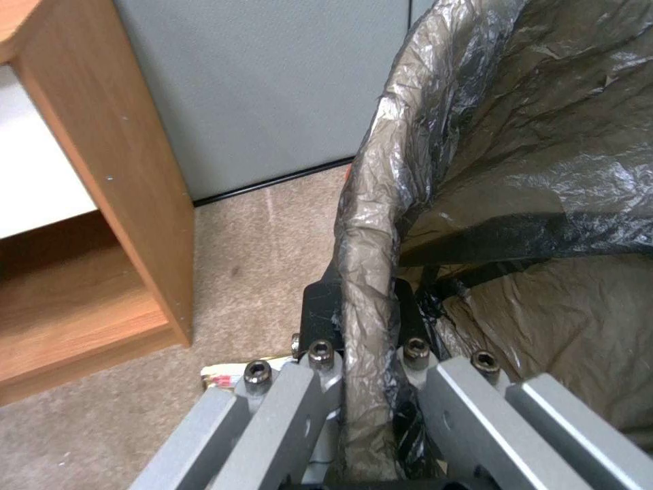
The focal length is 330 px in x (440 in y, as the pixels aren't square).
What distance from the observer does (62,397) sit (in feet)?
2.111

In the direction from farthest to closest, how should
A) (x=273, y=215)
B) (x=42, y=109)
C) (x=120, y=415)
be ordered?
1. (x=273, y=215)
2. (x=120, y=415)
3. (x=42, y=109)

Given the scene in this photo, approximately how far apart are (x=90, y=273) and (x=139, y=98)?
0.307 m

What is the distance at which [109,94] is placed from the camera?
50.8cm

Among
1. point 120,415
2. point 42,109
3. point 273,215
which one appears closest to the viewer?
point 42,109

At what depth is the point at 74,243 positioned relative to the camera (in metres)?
0.755

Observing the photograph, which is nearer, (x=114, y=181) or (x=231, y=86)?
(x=114, y=181)

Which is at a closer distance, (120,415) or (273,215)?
(120,415)

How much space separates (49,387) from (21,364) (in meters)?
0.066

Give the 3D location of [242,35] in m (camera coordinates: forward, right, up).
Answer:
(0.635, -0.159, 0.306)

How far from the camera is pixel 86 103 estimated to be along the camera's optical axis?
43.8cm

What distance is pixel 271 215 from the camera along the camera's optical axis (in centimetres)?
84.3

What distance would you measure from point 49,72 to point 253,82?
15.42 inches

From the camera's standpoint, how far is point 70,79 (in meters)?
0.410

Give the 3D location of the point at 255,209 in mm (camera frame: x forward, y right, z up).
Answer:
(861, -181, 72)

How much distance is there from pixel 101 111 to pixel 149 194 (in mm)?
149

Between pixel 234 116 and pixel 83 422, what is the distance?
0.550 meters

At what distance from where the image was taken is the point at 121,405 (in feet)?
2.045

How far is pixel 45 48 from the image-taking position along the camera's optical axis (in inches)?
14.68

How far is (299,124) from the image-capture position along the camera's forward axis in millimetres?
813

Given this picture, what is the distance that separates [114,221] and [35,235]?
0.494 metres

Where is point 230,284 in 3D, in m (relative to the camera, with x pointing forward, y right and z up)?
(0.744, -0.212, -0.064)
